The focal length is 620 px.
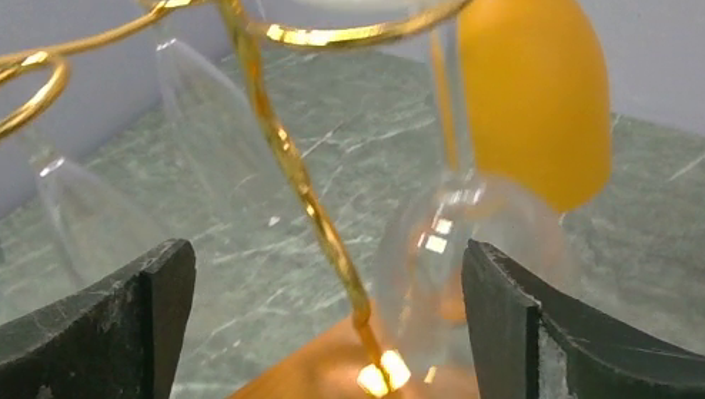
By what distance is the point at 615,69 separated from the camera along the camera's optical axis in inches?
21.69

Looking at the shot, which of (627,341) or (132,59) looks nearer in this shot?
(627,341)

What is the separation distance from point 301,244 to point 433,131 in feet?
0.59

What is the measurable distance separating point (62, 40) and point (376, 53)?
39.7 centimetres

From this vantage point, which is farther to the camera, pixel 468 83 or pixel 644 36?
pixel 644 36

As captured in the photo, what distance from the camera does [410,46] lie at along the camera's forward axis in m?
0.72

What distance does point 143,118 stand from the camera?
816mm

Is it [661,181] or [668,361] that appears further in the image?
[661,181]

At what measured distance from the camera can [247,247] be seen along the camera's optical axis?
0.58m

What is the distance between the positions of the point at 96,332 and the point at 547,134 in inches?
8.28

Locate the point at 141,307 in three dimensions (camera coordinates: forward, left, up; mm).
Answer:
(116, 39, -20)

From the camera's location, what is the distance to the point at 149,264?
0.12 metres

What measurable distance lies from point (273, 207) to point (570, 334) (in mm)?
539

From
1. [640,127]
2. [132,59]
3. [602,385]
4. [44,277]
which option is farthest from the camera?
[132,59]

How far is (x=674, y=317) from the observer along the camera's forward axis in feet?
1.38

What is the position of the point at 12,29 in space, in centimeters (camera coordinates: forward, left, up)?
(69.4, 38.8, 19.4)

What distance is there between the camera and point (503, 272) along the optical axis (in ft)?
0.38

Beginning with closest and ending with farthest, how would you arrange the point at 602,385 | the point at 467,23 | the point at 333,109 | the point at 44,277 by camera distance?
the point at 602,385, the point at 467,23, the point at 44,277, the point at 333,109

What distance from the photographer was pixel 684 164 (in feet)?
1.67

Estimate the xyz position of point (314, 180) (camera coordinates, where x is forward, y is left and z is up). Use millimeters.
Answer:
(627, 38, 20)

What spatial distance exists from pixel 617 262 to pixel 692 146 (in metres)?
0.14

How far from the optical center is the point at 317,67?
78.4cm

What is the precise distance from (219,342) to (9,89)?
0.43 metres
